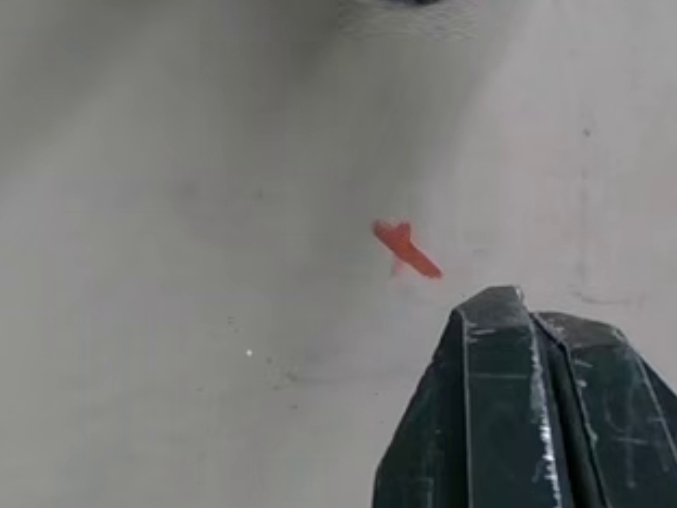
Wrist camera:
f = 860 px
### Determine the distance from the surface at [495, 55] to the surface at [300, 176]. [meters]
Close to 0.06 m.

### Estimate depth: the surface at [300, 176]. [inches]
About 7 in.

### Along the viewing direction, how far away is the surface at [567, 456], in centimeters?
7 cm or so.

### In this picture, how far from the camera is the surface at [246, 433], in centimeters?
About 15 cm from the camera.

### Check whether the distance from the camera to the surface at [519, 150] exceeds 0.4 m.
No.

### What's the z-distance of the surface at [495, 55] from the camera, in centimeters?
Depth: 21 cm.

